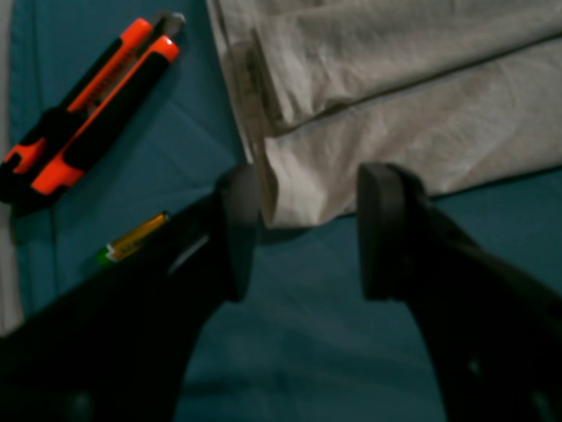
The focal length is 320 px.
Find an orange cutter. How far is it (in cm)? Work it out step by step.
Location: (58, 151)
Edges: (7, 203), (184, 20)
Apparent size = √((184 − 7)² + (203 − 20)²) = 255 px
Physical size ≈ 16.0 cm
Distance from the camera = focal length × physical size / apparent size = 320 × 16.0 / 255 = 20.1 cm
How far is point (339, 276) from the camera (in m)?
0.194
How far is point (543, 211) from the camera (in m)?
0.188
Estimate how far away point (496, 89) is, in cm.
19.2
